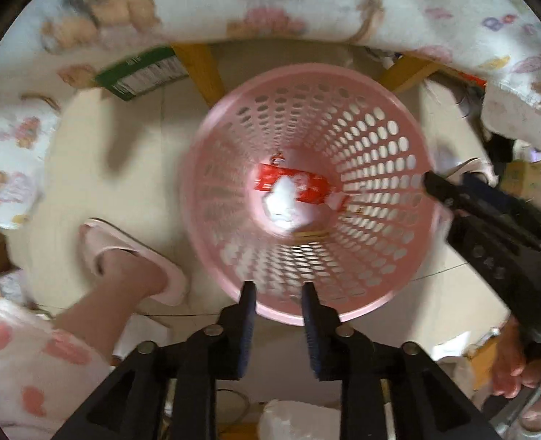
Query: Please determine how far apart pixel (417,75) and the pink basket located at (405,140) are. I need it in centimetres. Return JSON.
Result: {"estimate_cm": 18.0}
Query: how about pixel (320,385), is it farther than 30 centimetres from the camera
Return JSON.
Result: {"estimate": true}
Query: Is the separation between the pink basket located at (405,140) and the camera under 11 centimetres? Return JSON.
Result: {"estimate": false}
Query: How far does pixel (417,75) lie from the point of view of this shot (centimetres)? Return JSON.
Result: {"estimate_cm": 24.3}
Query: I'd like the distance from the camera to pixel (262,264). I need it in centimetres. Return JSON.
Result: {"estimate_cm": 26.6}
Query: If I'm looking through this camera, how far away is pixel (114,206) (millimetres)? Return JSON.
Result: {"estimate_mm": 376}
